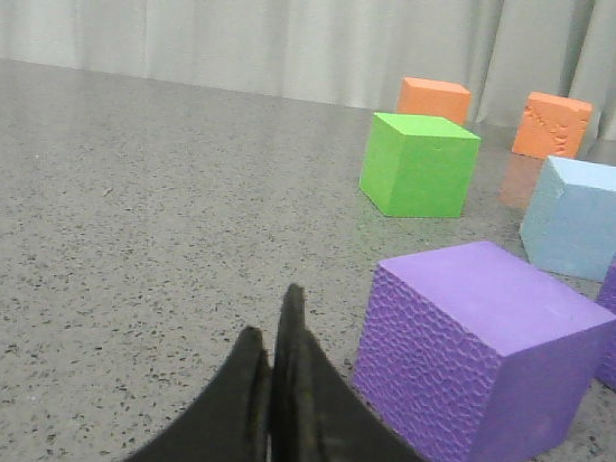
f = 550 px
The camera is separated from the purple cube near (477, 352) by 168 mm.
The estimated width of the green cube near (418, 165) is 82 mm.
